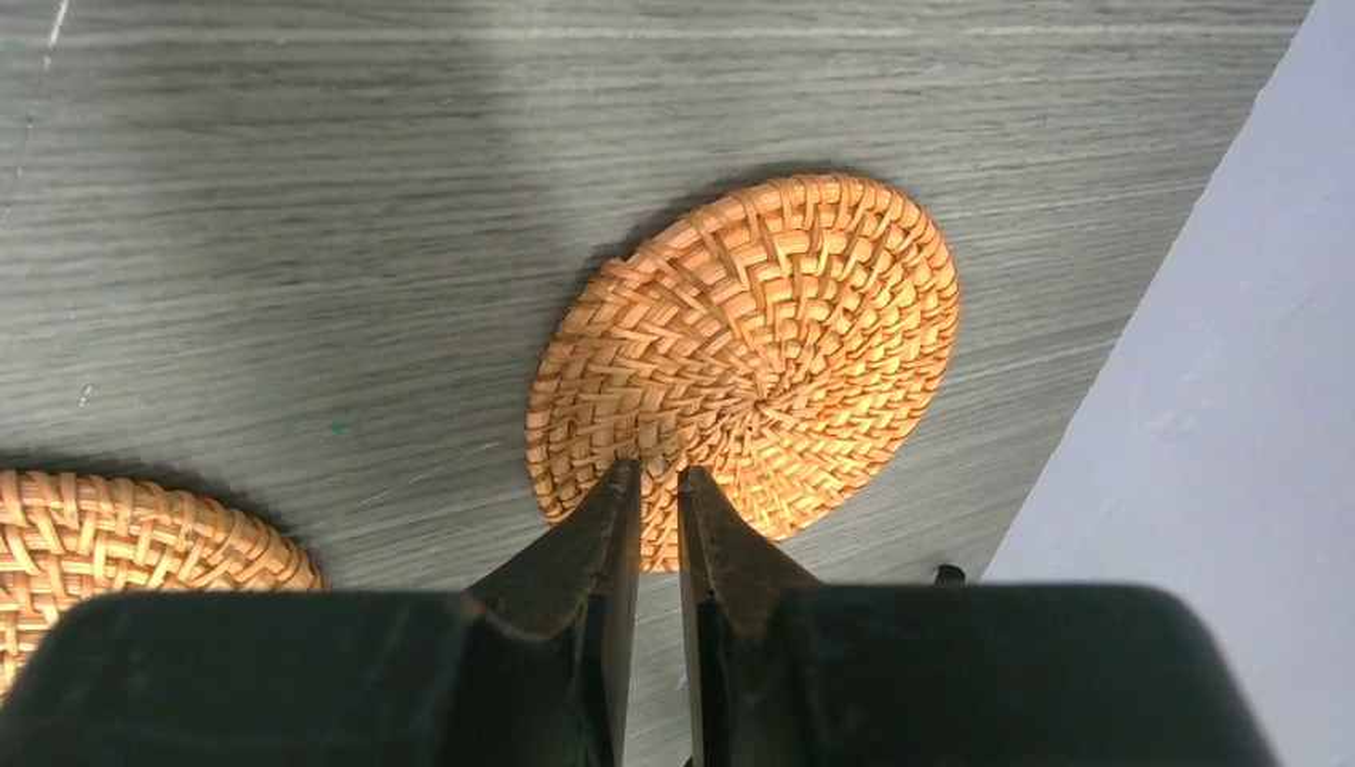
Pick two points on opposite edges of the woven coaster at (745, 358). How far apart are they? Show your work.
Real size ~ 10.3 cm
Edges: (539, 498), (945, 247)
Size in the image = sqrt((945 - 539)**2 + (498 - 247)**2) = 477 px
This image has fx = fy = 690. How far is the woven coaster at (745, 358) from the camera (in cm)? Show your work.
Depth = focal length * real size / size in the image = 690 * 10.3 / 477 = 14.9 cm
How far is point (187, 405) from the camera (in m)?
0.108
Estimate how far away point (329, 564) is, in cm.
13.9
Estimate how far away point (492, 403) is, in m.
0.132
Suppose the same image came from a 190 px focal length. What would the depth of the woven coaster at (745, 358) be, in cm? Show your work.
Depth = focal length * real size / size in the image = 190 * 10.3 / 477 = 4.1 cm
